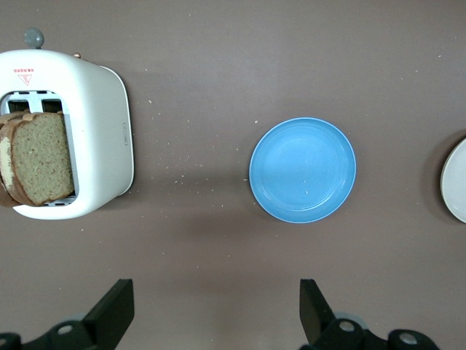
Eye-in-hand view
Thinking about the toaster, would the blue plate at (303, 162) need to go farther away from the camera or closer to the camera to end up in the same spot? closer
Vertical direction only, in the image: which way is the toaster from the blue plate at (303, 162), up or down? up
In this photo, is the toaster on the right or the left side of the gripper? left
